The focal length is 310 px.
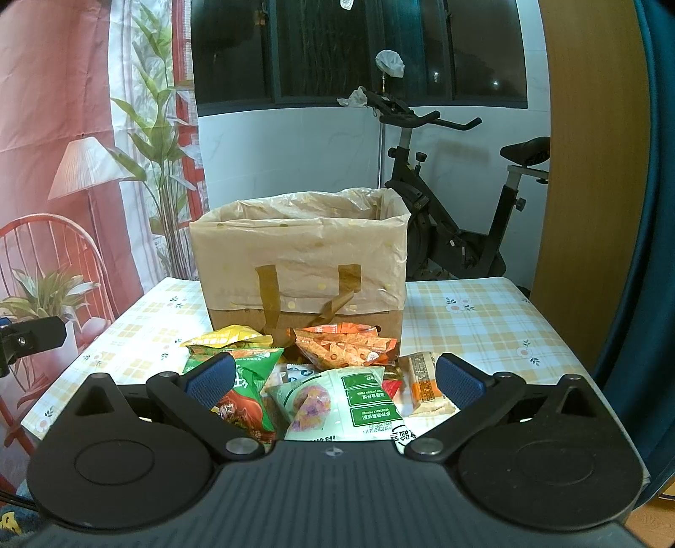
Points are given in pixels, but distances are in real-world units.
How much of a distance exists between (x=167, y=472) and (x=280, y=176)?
153.7 cm

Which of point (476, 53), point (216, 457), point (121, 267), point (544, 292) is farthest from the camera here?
point (476, 53)

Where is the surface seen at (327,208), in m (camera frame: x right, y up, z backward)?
(-0.012, 0.124, -0.562)

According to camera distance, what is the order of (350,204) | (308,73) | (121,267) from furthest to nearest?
(308,73) → (121,267) → (350,204)

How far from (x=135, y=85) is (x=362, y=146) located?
1.345 metres

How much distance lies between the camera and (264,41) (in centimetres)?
130.7

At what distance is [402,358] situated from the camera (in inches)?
17.37

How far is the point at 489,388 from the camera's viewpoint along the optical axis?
0.080 meters

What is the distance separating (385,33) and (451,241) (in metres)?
1.533

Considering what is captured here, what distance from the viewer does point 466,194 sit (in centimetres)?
147.1

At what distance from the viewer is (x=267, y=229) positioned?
0.382 meters

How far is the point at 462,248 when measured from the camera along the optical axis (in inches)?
50.47

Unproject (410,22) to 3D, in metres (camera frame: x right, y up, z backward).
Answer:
(0.499, 1.656, -1.492)

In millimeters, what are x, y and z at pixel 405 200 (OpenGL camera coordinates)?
(345, 371, -1451)

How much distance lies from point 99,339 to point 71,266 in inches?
6.72

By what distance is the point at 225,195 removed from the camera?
4.317 feet

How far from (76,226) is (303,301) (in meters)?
0.547

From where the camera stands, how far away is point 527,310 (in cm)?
54.3

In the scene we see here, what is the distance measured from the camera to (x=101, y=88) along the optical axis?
49.0 cm

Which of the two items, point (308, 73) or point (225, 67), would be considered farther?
point (308, 73)

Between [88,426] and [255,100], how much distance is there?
5.456 ft

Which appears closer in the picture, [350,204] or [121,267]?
[350,204]

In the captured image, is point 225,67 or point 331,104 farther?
point 331,104
